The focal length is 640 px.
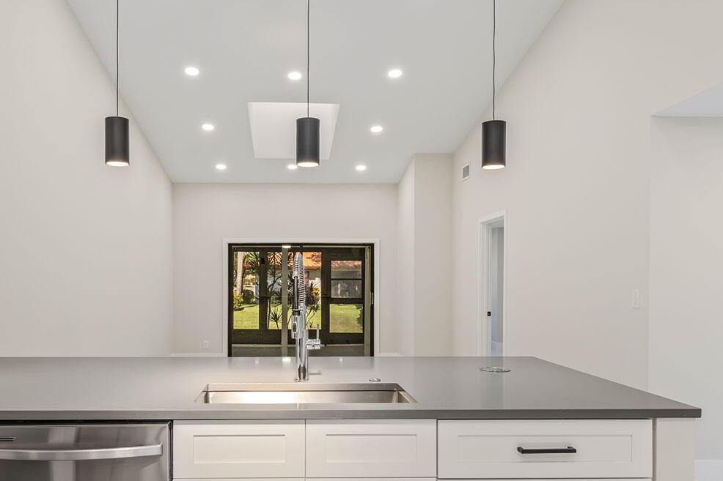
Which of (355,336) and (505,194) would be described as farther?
(355,336)

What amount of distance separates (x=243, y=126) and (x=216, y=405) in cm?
579

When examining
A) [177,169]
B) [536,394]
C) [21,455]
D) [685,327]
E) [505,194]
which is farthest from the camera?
[177,169]

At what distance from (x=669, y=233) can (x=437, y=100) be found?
3.40m

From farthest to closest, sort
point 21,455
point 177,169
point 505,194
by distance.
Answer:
point 177,169 → point 505,194 → point 21,455

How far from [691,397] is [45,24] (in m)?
4.96

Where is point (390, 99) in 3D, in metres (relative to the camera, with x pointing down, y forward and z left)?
(-1.45, 6.97, -0.27)

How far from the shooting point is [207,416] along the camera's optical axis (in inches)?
73.1

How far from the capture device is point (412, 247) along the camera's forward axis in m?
8.70

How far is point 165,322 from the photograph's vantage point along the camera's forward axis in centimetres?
868

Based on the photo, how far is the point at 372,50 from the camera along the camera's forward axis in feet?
19.5

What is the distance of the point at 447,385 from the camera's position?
238 cm

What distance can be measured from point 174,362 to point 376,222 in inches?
282

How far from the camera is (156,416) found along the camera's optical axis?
1.82 meters

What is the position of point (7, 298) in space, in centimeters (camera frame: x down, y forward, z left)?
(34, 352, 205)

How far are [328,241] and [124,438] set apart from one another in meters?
8.08

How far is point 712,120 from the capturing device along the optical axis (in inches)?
170

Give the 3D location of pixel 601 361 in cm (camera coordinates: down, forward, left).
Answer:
(86, 459, -165)

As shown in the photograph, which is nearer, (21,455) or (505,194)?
(21,455)

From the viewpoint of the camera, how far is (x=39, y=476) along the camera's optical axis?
1766mm

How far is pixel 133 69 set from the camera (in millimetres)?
6024

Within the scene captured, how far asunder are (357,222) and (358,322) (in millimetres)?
1562

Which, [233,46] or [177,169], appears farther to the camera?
[177,169]
